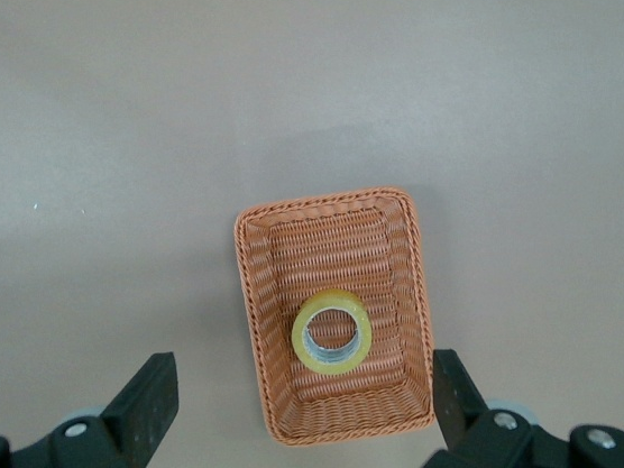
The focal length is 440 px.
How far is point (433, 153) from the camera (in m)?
0.623
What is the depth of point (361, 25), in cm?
61.3
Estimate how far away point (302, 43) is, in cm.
61.6
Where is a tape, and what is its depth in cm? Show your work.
Location: (322, 360)
Endpoints: (331, 288), (331, 374)
Span in the image = 374 - 288 = 86 px
Physical span: about 12.2 cm
Depth = focal length * physical span / span in the image = 440 * 12.2 / 86 = 62.4 cm
